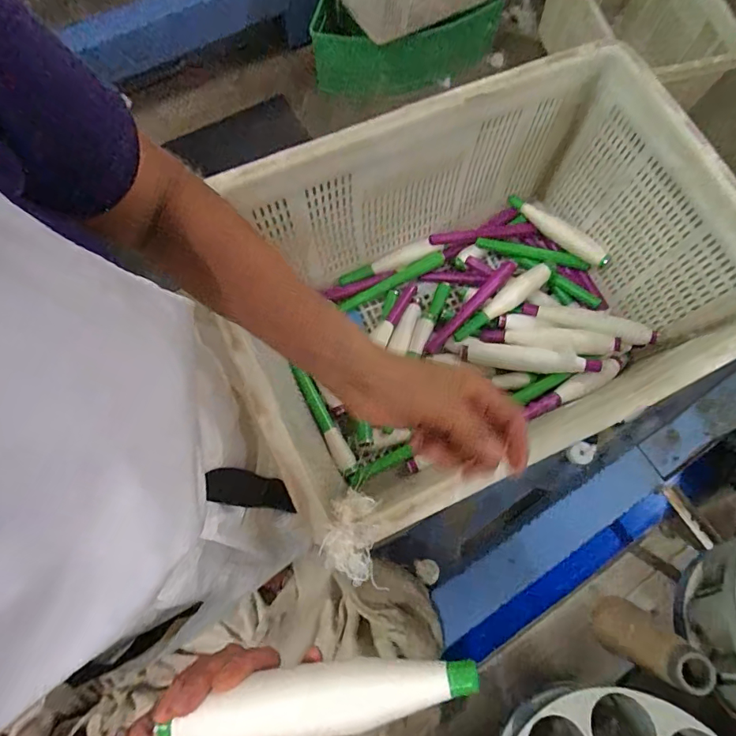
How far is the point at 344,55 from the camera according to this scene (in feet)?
3.889

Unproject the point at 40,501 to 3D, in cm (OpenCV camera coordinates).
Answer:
(-13.5, 5.5, 19.8)

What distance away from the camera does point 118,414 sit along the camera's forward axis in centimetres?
21.5

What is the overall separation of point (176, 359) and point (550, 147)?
25.23 inches

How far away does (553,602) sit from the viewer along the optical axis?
3.208 feet

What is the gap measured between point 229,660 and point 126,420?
0.189 metres

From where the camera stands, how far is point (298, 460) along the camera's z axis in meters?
0.424

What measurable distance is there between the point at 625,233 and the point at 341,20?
3.127 feet

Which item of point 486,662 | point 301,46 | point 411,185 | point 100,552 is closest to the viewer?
point 100,552

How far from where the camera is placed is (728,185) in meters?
0.468

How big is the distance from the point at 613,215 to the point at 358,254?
1.293 feet

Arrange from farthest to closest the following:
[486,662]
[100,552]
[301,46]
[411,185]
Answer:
[301,46]
[486,662]
[411,185]
[100,552]

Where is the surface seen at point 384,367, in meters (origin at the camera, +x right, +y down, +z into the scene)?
(0.012, 0.000, 0.302)

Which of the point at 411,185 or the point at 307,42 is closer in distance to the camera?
the point at 411,185

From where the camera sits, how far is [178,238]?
0.327 meters

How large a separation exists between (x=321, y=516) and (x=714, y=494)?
956mm

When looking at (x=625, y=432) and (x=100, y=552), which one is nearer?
(x=100, y=552)

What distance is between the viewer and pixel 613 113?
21.86 inches

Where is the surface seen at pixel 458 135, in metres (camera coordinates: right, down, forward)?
(0.119, -0.302, 0.571)

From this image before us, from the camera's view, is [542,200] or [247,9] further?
[247,9]

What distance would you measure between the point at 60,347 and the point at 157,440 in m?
0.063

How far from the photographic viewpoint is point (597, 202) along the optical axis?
2.160 feet

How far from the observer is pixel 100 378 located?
207 millimetres
